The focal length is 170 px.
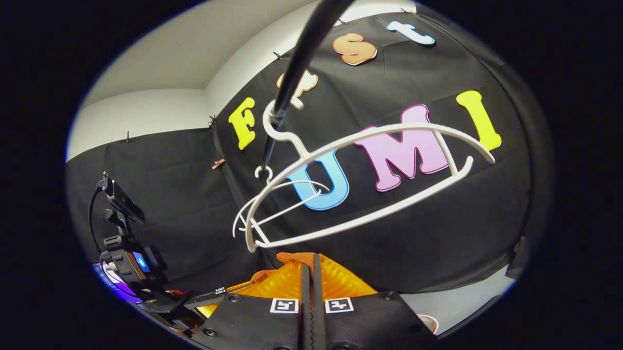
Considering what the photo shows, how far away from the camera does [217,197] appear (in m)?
1.007

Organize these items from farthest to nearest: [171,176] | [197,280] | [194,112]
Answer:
[194,112] → [171,176] → [197,280]

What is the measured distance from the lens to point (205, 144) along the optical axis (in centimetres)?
107.6

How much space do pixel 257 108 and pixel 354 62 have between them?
2.035ft

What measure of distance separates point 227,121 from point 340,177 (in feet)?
3.025

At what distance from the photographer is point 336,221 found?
0.753 metres

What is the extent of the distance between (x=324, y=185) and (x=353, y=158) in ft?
0.641

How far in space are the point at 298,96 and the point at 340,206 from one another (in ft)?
2.086

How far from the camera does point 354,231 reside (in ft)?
2.369

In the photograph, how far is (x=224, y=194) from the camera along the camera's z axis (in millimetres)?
1058

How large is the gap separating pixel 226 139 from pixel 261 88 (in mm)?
491

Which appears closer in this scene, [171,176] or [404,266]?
[404,266]

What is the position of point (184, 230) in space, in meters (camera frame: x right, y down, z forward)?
(-0.781, 0.377, 0.730)

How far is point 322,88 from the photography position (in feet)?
2.212

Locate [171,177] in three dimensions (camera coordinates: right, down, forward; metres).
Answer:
(-0.915, 0.008, 0.793)

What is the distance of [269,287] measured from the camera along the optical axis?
80 mm

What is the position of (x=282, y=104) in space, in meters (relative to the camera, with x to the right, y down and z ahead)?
(-0.030, -0.086, 0.159)

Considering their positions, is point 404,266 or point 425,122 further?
point 404,266

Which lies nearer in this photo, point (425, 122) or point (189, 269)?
point (425, 122)

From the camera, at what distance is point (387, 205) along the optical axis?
2.055 feet

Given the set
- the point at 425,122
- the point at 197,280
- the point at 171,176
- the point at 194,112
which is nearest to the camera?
the point at 425,122

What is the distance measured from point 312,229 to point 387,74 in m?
0.931

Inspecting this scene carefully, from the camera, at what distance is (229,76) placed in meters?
1.134
